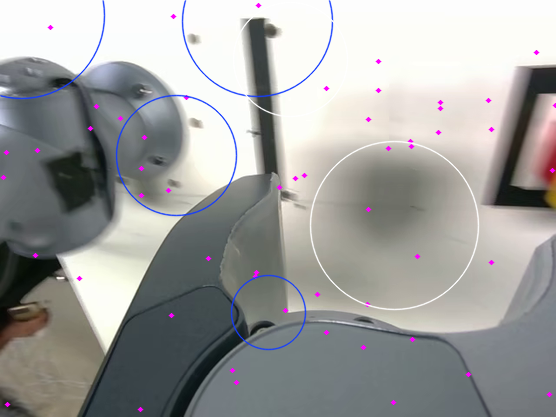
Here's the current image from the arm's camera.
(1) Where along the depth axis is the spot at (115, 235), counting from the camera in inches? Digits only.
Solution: 15.4
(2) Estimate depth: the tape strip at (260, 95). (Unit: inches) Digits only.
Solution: 10.7
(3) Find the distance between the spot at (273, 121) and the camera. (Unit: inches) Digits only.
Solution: 11.1
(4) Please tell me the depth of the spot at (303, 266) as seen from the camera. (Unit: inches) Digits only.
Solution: 13.9
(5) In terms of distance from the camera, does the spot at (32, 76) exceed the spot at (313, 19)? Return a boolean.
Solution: False
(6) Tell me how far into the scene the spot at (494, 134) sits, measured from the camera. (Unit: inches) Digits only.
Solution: 9.8
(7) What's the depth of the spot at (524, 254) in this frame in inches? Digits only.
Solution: 11.5
